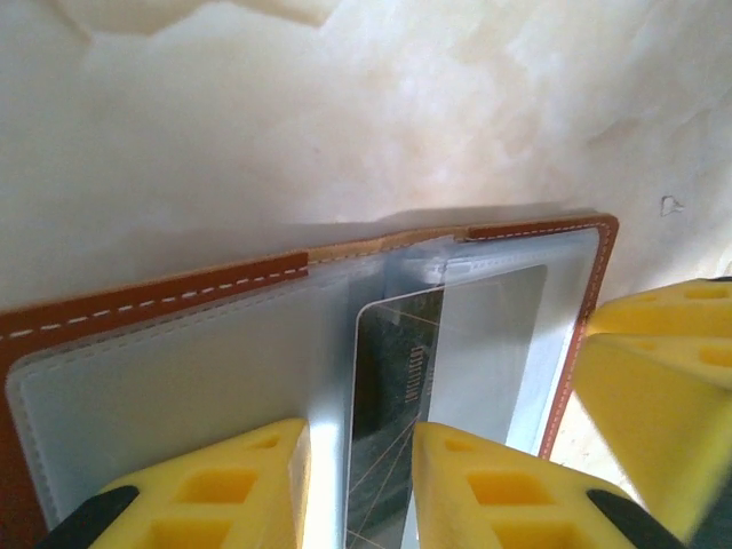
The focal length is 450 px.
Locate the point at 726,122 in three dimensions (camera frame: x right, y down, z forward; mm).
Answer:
(123, -52, 148)

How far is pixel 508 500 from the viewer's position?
0.072 m

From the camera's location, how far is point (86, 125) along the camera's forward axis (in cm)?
6.4

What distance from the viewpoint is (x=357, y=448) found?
0.334 feet

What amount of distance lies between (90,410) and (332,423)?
48mm

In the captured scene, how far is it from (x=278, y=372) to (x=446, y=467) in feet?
0.121

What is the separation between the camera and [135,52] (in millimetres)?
63

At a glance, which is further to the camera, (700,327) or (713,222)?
(713,222)

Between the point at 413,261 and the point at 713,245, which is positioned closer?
the point at 413,261

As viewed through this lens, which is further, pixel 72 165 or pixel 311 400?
pixel 311 400

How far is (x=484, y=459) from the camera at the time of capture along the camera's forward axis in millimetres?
73

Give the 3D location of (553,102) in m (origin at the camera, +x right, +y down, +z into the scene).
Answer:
(0.046, -0.042, 0.106)

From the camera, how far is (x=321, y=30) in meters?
0.074

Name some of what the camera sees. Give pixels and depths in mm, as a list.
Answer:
- brown leather card holder (161, 300): 75 mm
- dark thin plastic card (383, 424): 103 mm

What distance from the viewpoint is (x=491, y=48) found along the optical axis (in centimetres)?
9.2

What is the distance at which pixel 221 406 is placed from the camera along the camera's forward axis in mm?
85

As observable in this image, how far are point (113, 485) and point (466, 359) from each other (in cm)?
8.2

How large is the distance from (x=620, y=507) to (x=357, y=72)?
0.079 meters
